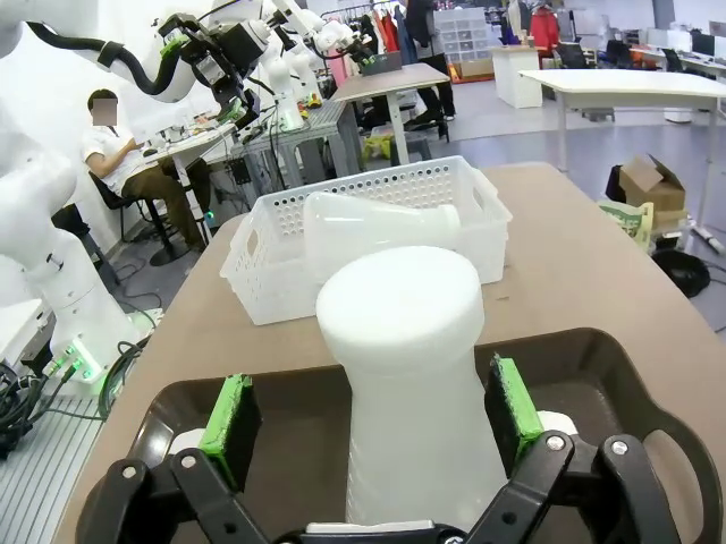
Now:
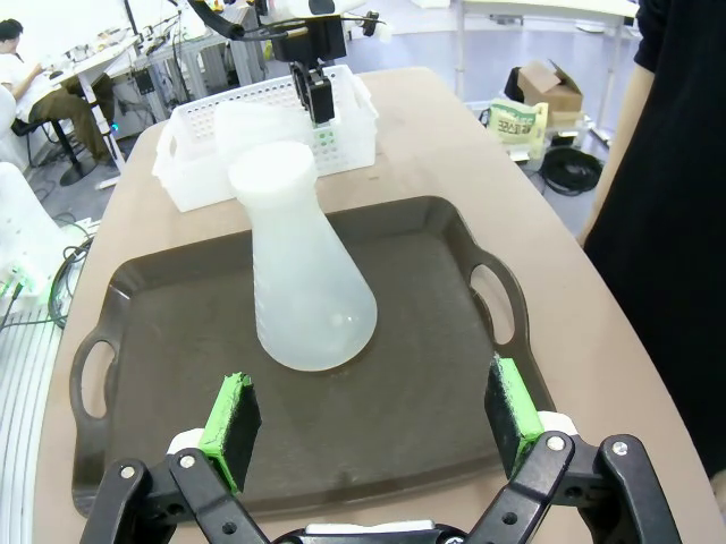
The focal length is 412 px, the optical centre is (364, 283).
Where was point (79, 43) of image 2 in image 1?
[175, 124]
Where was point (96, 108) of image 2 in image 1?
[190, 192]
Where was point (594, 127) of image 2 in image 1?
[696, 225]
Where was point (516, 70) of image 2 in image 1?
[617, 169]
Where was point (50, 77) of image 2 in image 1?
[144, 154]
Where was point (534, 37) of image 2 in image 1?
[625, 134]
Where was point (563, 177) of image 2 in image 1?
hidden
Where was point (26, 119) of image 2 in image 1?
[119, 193]
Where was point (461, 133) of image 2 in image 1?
[600, 240]
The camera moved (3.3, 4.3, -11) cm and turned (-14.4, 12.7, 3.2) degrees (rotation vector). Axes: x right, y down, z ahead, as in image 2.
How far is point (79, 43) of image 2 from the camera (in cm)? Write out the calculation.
Same point in image 1: (175, 124)
Lens distortion: too large to triangulate
Depth ~ 164.7 cm
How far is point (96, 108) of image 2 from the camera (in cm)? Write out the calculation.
Same point in image 1: (190, 192)
Lens distortion: too large to triangulate
Depth ~ 179.2 cm
